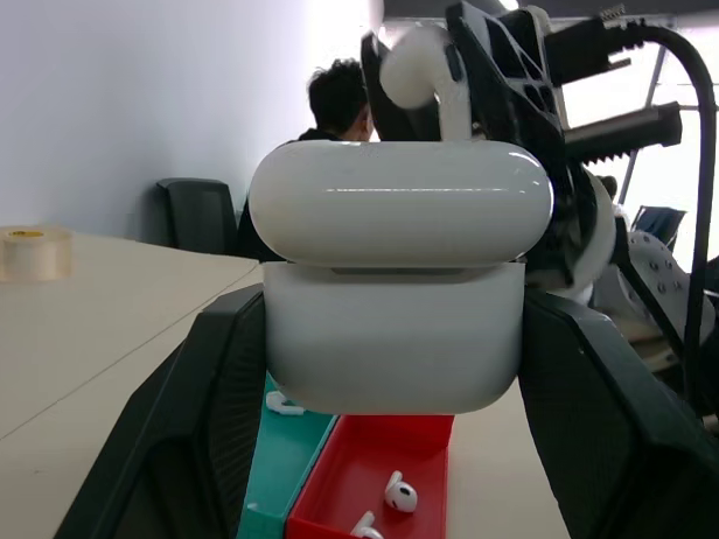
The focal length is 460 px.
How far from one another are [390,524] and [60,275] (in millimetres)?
545

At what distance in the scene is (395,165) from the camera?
0.079 meters

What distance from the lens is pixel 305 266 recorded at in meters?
0.087

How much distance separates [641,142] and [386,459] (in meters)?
0.274

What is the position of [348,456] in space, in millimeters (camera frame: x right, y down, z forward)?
(-8, 135, 331)

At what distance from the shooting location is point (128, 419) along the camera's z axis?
2.45 inches

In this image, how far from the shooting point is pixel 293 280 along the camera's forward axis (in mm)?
87

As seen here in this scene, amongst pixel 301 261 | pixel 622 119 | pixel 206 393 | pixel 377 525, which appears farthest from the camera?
pixel 377 525

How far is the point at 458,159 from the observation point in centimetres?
8.0

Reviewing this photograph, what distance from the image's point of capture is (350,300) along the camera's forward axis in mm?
85

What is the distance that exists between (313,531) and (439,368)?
0.580 ft

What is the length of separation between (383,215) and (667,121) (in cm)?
11.2

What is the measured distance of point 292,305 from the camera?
0.285 feet

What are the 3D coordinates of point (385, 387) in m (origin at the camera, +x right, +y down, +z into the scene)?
(0.005, 0.023, 0.087)

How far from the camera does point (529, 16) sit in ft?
0.506

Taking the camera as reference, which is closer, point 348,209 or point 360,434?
point 348,209

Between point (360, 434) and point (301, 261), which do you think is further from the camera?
point (360, 434)

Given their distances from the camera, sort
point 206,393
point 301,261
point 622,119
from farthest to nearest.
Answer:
point 622,119, point 301,261, point 206,393

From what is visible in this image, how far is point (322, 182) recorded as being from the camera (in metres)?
0.077

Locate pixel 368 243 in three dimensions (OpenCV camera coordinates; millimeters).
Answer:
(1, -4, 78)

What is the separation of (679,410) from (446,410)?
0.128 ft

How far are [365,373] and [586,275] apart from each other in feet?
0.366

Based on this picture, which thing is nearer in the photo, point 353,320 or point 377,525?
point 353,320
